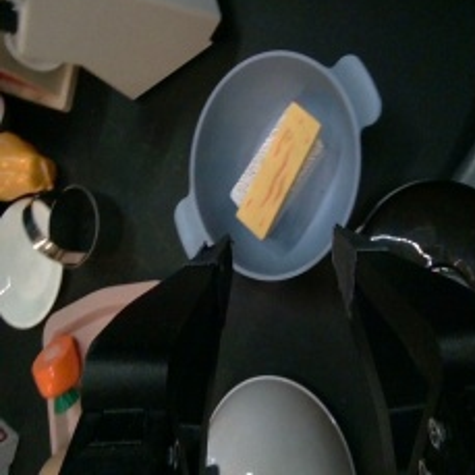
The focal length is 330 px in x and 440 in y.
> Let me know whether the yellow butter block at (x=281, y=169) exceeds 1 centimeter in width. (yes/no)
Yes
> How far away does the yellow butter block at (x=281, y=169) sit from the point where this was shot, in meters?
The camera is 0.235 meters from the yellow butter block at (x=281, y=169).
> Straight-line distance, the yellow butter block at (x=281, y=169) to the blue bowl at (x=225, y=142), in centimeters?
Around 5.3 centimeters.
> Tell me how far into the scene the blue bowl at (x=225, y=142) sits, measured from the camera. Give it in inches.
About 10.2 inches from the camera.
